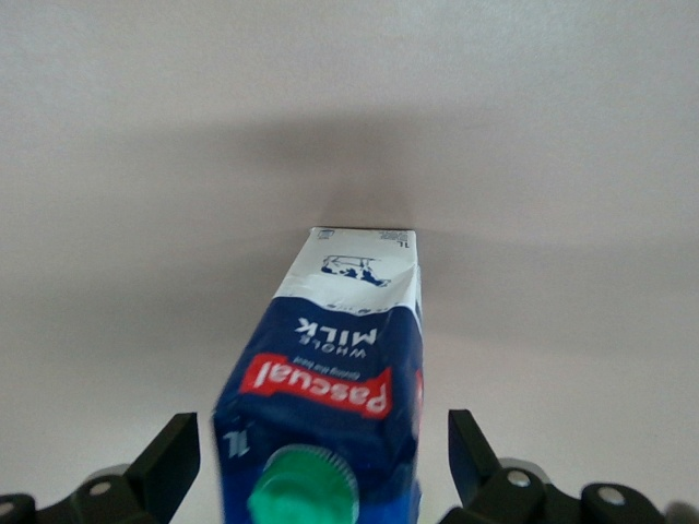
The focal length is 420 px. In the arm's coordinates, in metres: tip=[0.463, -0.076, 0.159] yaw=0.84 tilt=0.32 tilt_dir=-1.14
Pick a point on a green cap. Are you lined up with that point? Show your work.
Green cap: at (307, 485)
Spot straight below the gripper: (324, 417)
Gap right in the picture: about 0.001 m
Gap up in the picture: about 0.001 m
Picture right, in the arm's axes = (cos(yaw), sin(yaw)) = (cos(0.84), sin(0.84)) = (0.667, 0.745)
Picture up, in the arm's axes = (-sin(yaw), cos(yaw)) = (-0.745, 0.667)
Move = gap right * picture right + gap up * picture up = 0.001 * (0.667, 0.745) + 0.001 * (-0.745, 0.667) = (0.000, 0.001) m
New position = tip + move = (0.463, -0.076) + (0.000, 0.001) = (0.463, -0.075) m
Length of the move = sqrt(0.000^2 + 0.001^2) = 0.001 m
Lined up (within 0.02 m)? 0.001 < 0.02, so yes
